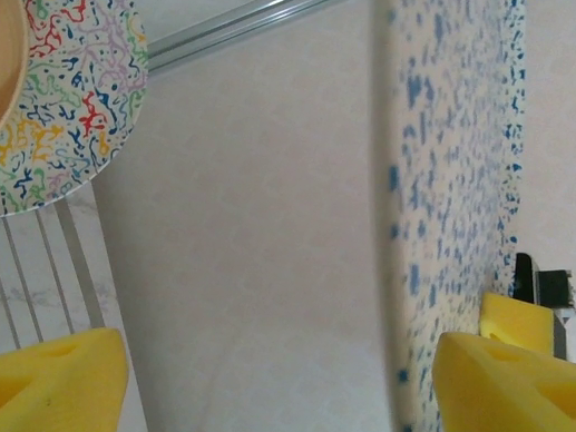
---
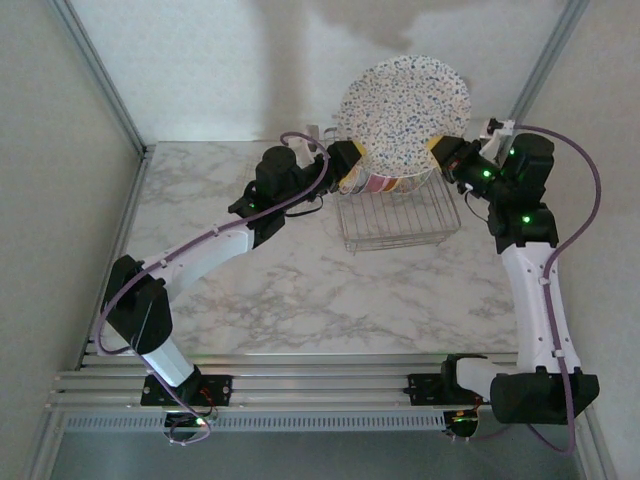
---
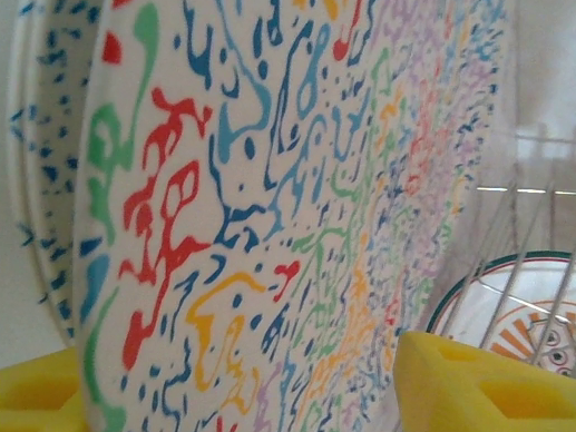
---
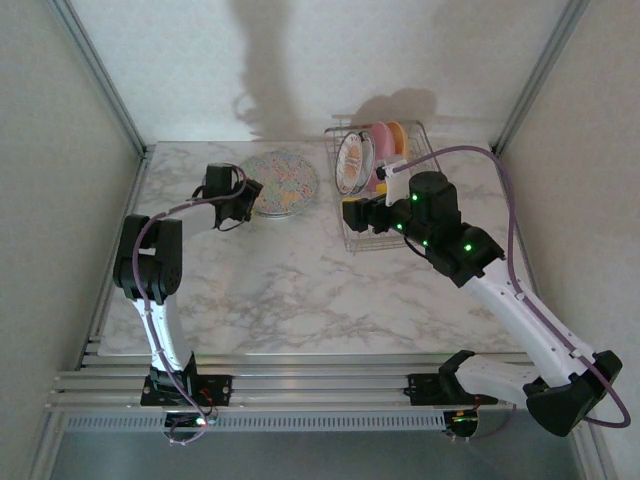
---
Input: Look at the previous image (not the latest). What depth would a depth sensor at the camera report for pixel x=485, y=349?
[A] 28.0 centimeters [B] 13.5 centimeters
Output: A
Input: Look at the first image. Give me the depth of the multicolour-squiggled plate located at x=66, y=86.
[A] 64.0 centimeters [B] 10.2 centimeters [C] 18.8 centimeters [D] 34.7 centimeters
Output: D
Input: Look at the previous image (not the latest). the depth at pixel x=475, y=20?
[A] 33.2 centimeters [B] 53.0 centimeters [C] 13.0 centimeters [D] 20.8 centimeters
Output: D
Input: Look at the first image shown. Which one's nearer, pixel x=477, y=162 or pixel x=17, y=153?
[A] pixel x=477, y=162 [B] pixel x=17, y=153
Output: A
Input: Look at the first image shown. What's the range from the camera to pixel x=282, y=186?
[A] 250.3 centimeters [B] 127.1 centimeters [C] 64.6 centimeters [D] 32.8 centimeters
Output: C
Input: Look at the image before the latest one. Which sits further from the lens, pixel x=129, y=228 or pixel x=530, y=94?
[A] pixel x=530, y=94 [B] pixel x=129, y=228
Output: A
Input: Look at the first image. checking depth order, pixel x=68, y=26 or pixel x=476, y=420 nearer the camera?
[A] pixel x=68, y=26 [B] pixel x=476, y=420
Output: B
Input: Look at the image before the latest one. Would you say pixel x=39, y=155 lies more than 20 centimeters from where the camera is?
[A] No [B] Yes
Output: A
